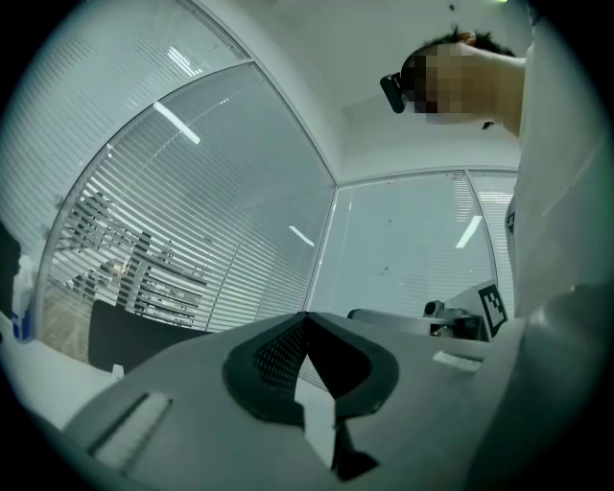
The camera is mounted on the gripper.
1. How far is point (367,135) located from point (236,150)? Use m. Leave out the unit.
1.599
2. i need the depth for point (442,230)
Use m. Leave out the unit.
0.688
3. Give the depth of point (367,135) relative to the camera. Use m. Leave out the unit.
1.395
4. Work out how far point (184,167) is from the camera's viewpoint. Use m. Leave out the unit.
0.363
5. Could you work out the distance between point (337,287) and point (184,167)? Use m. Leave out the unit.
0.948
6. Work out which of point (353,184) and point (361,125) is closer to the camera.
point (353,184)
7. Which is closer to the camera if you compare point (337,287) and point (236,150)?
point (236,150)
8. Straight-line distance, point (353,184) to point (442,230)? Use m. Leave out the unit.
0.774
